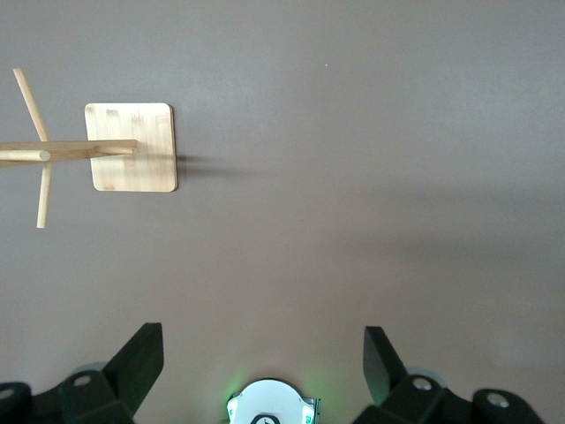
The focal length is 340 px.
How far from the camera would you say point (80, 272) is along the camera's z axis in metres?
0.704

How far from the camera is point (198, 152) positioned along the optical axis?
2.077ft

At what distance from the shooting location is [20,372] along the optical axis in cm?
76.9

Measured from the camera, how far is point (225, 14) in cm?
57.7

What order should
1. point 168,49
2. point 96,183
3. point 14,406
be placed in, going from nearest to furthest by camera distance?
point 14,406 → point 168,49 → point 96,183

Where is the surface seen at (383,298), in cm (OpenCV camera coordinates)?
(19.4, 16.2, 67.4)

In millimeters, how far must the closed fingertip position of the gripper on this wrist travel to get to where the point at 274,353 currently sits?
599

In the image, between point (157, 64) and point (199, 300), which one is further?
point (199, 300)

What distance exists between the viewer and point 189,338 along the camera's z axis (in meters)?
0.723

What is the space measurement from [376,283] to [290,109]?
0.367 metres

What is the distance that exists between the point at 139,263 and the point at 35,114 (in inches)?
13.77

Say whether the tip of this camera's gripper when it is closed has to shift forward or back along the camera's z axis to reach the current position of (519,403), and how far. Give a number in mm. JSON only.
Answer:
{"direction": "back", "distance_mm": 66}

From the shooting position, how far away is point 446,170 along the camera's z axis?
24.08 inches

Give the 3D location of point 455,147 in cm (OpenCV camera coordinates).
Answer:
(30.2, -12.2, 60.2)

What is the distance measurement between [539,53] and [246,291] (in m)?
0.663

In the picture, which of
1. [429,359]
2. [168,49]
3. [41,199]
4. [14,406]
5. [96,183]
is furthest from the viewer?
[429,359]

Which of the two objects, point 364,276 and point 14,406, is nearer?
point 14,406

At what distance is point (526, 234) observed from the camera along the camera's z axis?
2.062ft

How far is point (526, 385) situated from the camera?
2.287 ft

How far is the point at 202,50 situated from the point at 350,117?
0.283 metres

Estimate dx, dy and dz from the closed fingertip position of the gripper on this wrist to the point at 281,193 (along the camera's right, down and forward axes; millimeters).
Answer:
(3, -105, 475)

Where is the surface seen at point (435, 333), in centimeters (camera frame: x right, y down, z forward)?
(30.2, 23.7, 68.4)

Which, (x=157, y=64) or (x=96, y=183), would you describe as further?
(x=96, y=183)

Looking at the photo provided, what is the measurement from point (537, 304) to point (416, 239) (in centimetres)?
27.3

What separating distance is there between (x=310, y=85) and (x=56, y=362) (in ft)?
2.627

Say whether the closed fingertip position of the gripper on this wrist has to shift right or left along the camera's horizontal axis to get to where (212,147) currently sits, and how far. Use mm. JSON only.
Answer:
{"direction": "left", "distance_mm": 124}

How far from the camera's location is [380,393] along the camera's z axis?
124 mm
